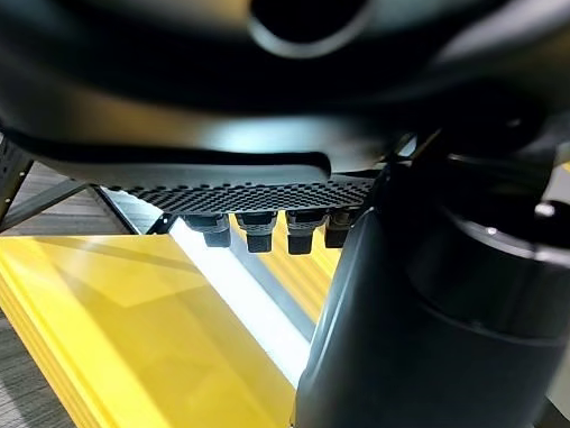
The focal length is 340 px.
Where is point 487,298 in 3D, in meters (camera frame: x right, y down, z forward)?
(0.037, 0.015, 0.061)

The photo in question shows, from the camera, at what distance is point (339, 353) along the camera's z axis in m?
0.077

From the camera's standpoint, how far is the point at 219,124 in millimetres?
60

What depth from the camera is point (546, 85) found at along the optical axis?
0.180 ft

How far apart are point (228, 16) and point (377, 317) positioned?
0.197ft

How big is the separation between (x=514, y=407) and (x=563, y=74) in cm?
6.2

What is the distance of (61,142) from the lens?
0.062m

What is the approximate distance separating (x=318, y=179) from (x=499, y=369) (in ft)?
0.172

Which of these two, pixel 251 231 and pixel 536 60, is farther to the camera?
pixel 251 231

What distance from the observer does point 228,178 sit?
0.078 m

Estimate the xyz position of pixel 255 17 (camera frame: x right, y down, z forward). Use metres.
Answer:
(-0.004, -0.027, 0.048)

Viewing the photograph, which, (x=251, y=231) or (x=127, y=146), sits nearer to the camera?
(x=127, y=146)

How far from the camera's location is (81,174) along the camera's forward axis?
0.223 feet

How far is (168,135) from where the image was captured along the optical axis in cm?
6.2

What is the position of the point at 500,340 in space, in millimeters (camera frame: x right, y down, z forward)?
(40, 24, 62)

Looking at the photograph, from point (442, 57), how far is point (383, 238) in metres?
0.034

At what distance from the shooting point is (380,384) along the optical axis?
0.232 feet

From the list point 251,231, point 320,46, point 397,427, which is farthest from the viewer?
point 251,231

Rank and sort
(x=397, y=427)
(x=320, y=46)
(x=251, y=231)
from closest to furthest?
(x=320, y=46)
(x=397, y=427)
(x=251, y=231)

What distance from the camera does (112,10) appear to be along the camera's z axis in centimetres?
4.7

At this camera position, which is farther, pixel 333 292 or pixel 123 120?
pixel 333 292

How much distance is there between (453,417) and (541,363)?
0.066 feet

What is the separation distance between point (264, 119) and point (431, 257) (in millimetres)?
40
